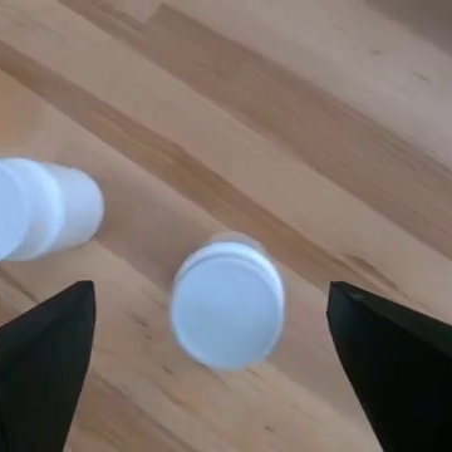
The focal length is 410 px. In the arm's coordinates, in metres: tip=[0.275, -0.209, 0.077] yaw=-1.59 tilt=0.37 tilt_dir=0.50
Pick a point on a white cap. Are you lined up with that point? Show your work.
White cap: at (229, 284)
Going straight down, the gripper lands at: (223, 284)
Gap right in the image ≈ 0.002 m
Gap up in the image ≈ 0.001 m
Image right, in the arm's axes = (cos(yaw), sin(yaw)) = (cos(-1.59), sin(-1.59)) = (-0.019, -1.000)
Image up, in the arm's axes = (-sin(yaw), cos(yaw)) = (1.000, -0.019)
Move = gap right × image right + gap up × image up = 0.002 × (-0.019, -1.000) + 0.001 × (1.000, -0.019) = (0.001, -0.002) m
Goal = tip + move = (0.275, -0.209) + (0.001, -0.002) = (0.276, -0.211) m
Length of the move = √(0.001² + (-0.002)²) = 0.002 m
Lined up (within 0.02 m)? 0.002 < 0.02, so yes
